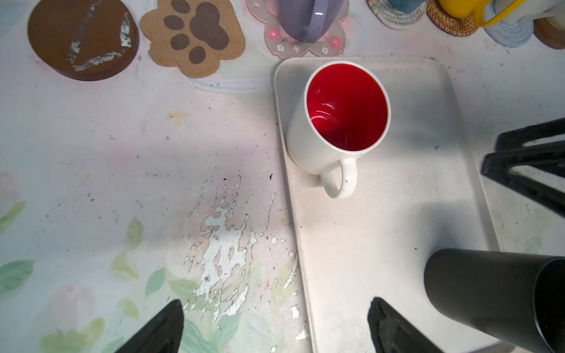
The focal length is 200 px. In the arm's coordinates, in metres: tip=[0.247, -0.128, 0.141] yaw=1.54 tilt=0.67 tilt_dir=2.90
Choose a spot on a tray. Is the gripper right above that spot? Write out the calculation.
Tray: at (369, 238)
Going straight down, the gripper lands at: (253, 263)
Gap right in the image ≈ 0.142 m
Gap up in the image ≈ 0.024 m
Image right, in the arm's axes = (cos(yaw), sin(yaw)) = (cos(1.54), sin(1.54)) = (0.031, 1.000)
Image up, in the arm's axes = (-sin(yaw), cos(yaw)) = (-1.000, 0.031)
Move = gap right · image right + gap up · image up = 0.142 · (0.031, 1.000) + 0.024 · (-1.000, 0.031) = (-0.020, 0.143) m
New position = tip + move = (0.247, -0.128) + (-0.020, 0.143) = (0.227, 0.015) m
Distance to move = √((-0.020)² + 0.143²) = 0.144 m
Lined up (within 0.02 m)? 0.144 ≥ 0.02, so no
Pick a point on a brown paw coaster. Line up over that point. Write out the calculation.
Brown paw coaster: at (193, 32)
Going straight down, the gripper lands at: (253, 263)
Gap right in the image ≈ -0.081 m
Gap up in the image ≈ 0.263 m
Image right, in the arm's axes = (cos(yaw), sin(yaw)) = (cos(1.54), sin(1.54)) = (0.031, 1.000)
Image up, in the arm's axes = (-sin(yaw), cos(yaw)) = (-1.000, 0.031)
Move = gap right · image right + gap up · image up = -0.081 · (0.031, 1.000) + 0.263 · (-1.000, 0.031) = (-0.266, -0.073) m
New position = tip + move = (0.247, -0.128) + (-0.266, -0.073) = (-0.019, -0.201) m
Distance to move = √((-0.266)² + (-0.073)²) = 0.276 m
Lined up before moving (within 0.02 m)? 0.276 ≥ 0.02, so no
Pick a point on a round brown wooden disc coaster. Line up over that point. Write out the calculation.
Round brown wooden disc coaster: at (83, 36)
Going straight down, the gripper lands at: (253, 263)
Gap right in the image ≈ -0.194 m
Gap up in the image ≈ 0.234 m
Image right, in the arm's axes = (cos(yaw), sin(yaw)) = (cos(1.54), sin(1.54)) = (0.031, 1.000)
Image up, in the arm's axes = (-sin(yaw), cos(yaw)) = (-1.000, 0.031)
Move = gap right · image right + gap up · image up = -0.194 · (0.031, 1.000) + 0.234 · (-1.000, 0.031) = (-0.240, -0.187) m
New position = tip + move = (0.247, -0.128) + (-0.240, -0.187) = (0.007, -0.315) m
Distance to move = √((-0.240)² + (-0.187)²) = 0.304 m
Lined up before moving (within 0.02 m)? 0.304 ≥ 0.02, so no
